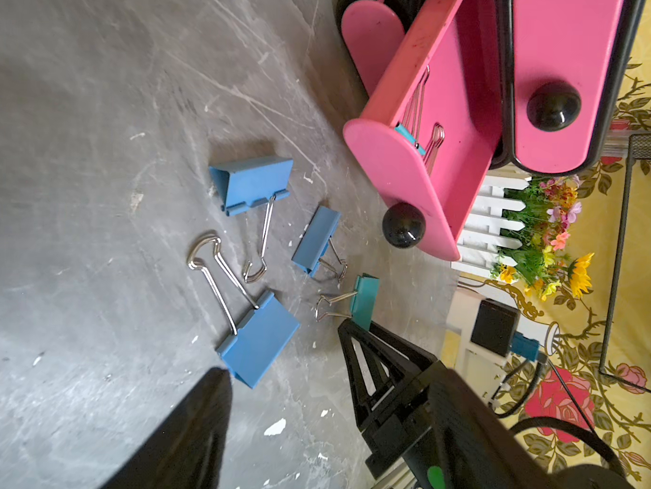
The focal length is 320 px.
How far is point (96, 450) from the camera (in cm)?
15.6
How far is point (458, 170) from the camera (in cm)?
31.5
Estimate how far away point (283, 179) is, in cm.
21.2
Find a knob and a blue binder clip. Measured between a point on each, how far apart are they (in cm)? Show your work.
Knob: at (553, 105), depth ~ 21.5 cm
Blue binder clip: at (252, 348), depth ~ 21.3 cm
Offset across the image ~ 25.4 cm
Depth offset = 21.5 - 21.3 = 0.2 cm
Total distance = sqrt(offset across the image**2 + depth offset**2) = sqrt(25.4**2 + 0.2**2) = 25.4 cm
